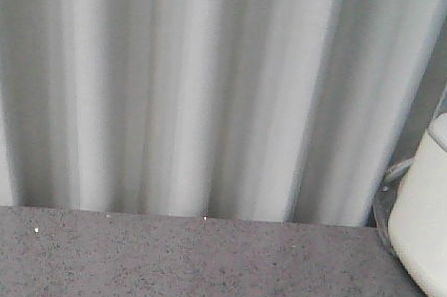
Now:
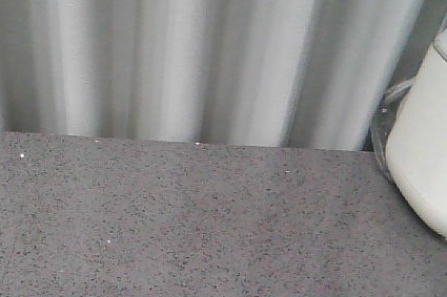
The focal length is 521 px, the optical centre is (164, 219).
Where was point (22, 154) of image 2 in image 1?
[36, 229]
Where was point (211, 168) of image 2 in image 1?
[219, 242]
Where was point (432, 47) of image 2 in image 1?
[427, 133]
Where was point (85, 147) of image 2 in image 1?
[97, 222]
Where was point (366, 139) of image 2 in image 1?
[369, 214]
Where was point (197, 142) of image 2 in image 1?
[204, 216]
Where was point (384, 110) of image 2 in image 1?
[385, 188]
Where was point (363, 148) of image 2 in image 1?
[367, 223]
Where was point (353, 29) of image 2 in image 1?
[352, 113]
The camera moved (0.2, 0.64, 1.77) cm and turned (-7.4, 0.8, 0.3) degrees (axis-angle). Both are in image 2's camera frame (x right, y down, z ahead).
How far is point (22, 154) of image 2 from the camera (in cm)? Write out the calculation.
In image 1: (36, 229)
Lens distortion: small
With the camera's turn undone = (36, 229) rotated by (7.4, -0.8, -0.3) degrees = (27, 162)
Disparity in y = 162 - 154 = 8 px, too small to triangulate
Depth ≈ 63.8 cm
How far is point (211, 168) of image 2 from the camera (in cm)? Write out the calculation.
In image 1: (219, 242)
Lens distortion: small
With the camera's turn undone = (219, 242) rotated by (7.4, -0.8, -0.3) degrees = (212, 174)
Disparity in y = 174 - 168 = 6 px, too small to triangulate
Depth ≈ 64.3 cm
